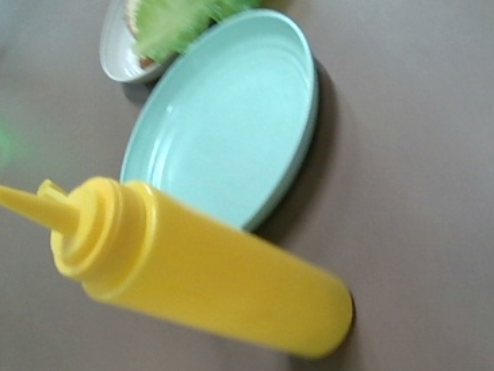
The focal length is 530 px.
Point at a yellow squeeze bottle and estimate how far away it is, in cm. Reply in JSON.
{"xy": [144, 253], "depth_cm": 18.2}
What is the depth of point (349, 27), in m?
0.359
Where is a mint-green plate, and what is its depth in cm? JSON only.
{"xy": [221, 136], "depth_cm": 40.8}
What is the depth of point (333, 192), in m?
0.321
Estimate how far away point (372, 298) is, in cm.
28.0
